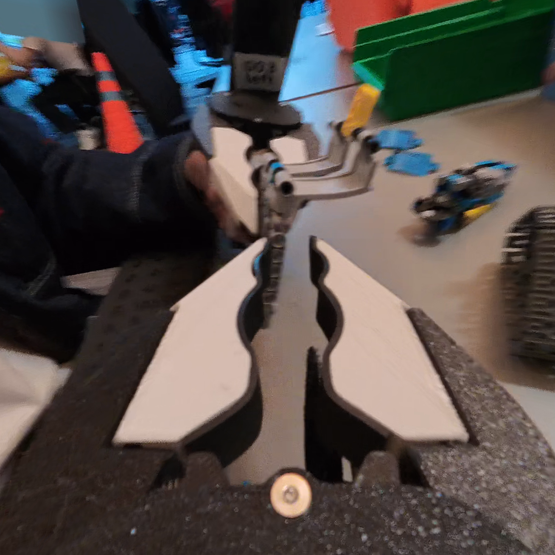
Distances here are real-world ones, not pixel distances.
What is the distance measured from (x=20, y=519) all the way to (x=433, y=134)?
551 millimetres

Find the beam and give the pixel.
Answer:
(271, 279)

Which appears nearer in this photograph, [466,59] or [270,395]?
[270,395]

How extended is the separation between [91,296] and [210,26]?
3147 mm

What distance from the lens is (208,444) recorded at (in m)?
0.066

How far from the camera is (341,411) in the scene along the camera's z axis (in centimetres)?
6.8

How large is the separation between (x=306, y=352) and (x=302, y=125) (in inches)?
6.89

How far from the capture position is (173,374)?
0.254ft

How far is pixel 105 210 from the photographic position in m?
0.366

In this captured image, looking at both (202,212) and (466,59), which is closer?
(202,212)

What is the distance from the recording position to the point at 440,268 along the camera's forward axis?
0.290 m

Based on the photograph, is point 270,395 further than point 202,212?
No

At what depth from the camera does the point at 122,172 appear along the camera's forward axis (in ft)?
1.209

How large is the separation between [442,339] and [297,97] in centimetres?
76.4

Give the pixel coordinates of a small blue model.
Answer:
[457, 191]

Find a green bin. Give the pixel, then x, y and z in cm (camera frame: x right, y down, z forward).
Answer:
(452, 63), at (24.9, -30.2, 47.2)

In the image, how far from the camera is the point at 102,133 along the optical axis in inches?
127.62

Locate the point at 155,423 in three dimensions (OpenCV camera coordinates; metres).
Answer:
(-0.023, 0.028, 0.067)

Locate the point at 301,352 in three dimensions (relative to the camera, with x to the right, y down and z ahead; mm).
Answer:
(19, 58, 261)

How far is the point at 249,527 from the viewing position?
0.159ft
